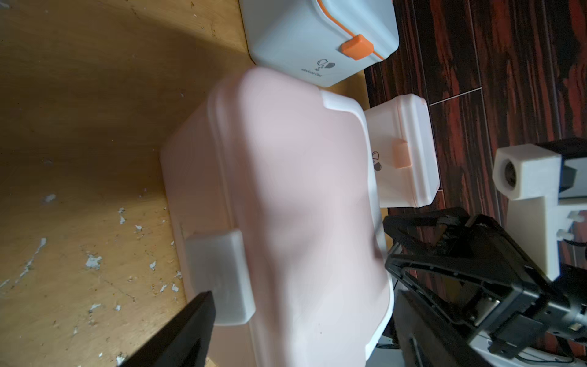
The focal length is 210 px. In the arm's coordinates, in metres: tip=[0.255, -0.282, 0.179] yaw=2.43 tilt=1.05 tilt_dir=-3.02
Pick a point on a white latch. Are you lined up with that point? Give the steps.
White latch: pixel (218, 276)
Where the gripper would land if it went straight down: (269, 294)
Offset right in the picture ≈ -0.016 m
Offset up in the picture ≈ 0.008 m
Picture right, in the arm's axes = (cos(yaw), sin(yaw)) = (cos(2.43), sin(2.43)) = (-0.757, 0.653)
Picture up, in the arm's axes = (-sin(yaw), cos(yaw)) = (-0.653, -0.757)
Move = offset right * picture right + offset up * picture up = -0.016 * (-0.757, 0.653) + 0.008 * (-0.653, -0.757) = (0.007, -0.017) m
New position = tip + move = (0.255, -0.282) + (0.007, -0.017) = (0.262, -0.299) m
Distance to move = sqrt(0.007^2 + (-0.017)^2) = 0.018 m
Lined up (within 0.02 m)? 0.018 < 0.02, so yes
